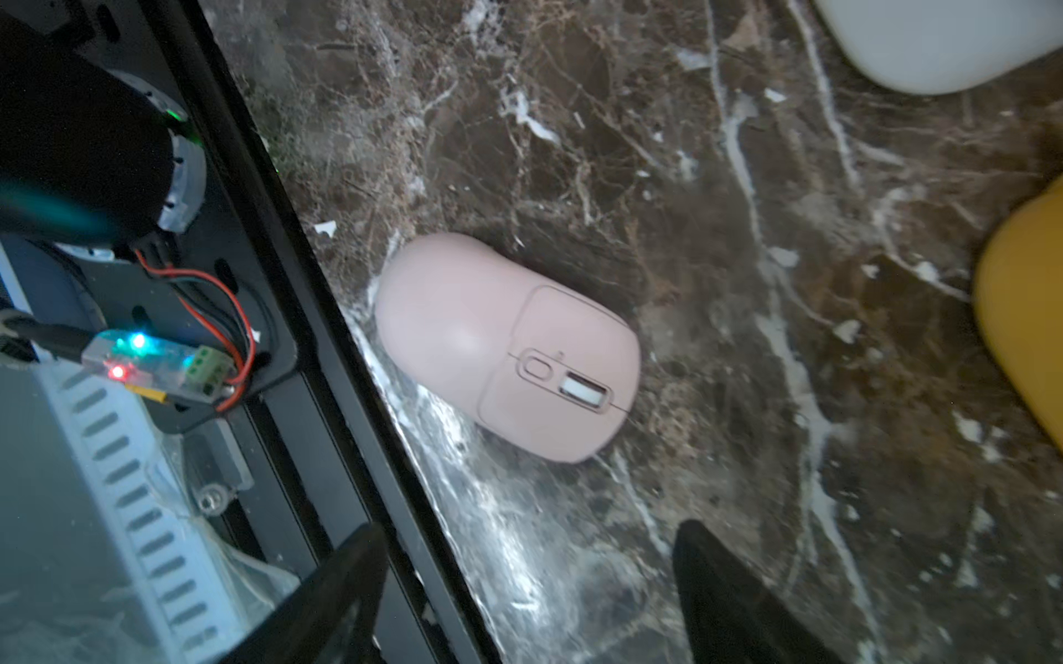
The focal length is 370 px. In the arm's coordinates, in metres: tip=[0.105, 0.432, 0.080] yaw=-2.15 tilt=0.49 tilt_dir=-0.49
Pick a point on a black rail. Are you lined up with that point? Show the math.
Black rail: at (323, 345)
Where the gripper would land: (537, 460)
Error right in the picture ≈ -0.094 m
Error up in the picture ≈ 0.046 m
Picture right, in the arm's axes = (cos(yaw), sin(yaw)) = (cos(-2.15), sin(-2.15)) = (-0.547, -0.837)
Picture up, in the arm's axes = (-sin(yaw), cos(yaw)) = (0.837, -0.547)
Move = error right × picture right + error up × picture up = -0.094 × (-0.547, -0.837) + 0.046 × (0.837, -0.547) = (0.090, 0.054) m
Goal = tip + move = (0.105, 0.432) + (0.090, 0.054) = (0.195, 0.486) m
Distance to move = √(0.090² + 0.054²) = 0.105 m
Lined up (within 0.02 m)? 0.105 ≥ 0.02, so no
